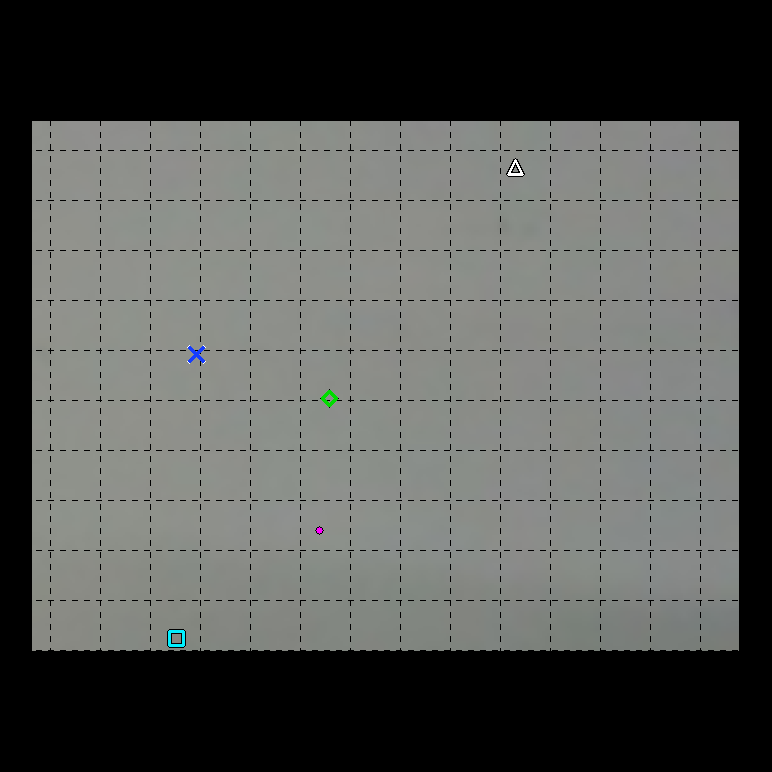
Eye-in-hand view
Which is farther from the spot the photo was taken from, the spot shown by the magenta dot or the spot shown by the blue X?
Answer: The spot shown by the blue X.
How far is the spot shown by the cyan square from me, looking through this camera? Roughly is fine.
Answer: 178 mm.
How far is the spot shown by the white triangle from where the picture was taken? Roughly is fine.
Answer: 247 mm.
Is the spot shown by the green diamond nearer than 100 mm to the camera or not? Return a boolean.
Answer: False
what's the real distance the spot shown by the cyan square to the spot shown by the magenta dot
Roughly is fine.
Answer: 31 mm.
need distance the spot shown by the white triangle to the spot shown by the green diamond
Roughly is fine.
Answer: 76 mm.
